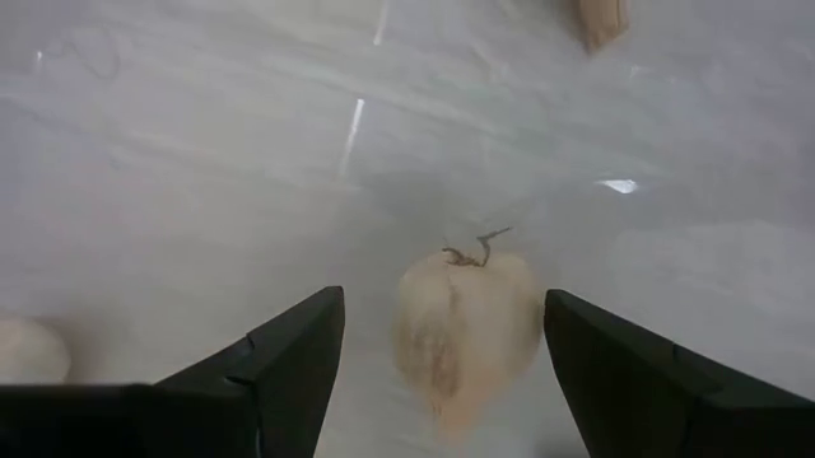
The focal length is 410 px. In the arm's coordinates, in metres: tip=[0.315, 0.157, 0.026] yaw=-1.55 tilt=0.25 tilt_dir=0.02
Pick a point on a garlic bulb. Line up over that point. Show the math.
Garlic bulb: pixel (467, 326)
Spot straight below the gripper: (446, 295)
Offset right in the picture ≈ 0.006 m
Offset up in the picture ≈ -0.008 m
Picture right, in the arm's axes = (cos(yaw), sin(yaw)) = (cos(-1.55), sin(-1.55)) = (0.021, -1.000)
Picture up, in the arm's axes = (-sin(yaw), cos(yaw)) = (1.000, 0.021)
Move = offset right × picture right + offset up × picture up = 0.006 × (0.021, -1.000) + (-0.008) × (1.000, 0.021) = (-0.008, -0.006) m
New position = tip + move = (0.315, 0.157) + (-0.008, -0.006) = (0.307, 0.151) m
Length of the move = √((-0.008)² + (-0.006)²) = 0.010 m
Lined up before the move (within 0.02 m)? 0.010 < 0.02, so yes
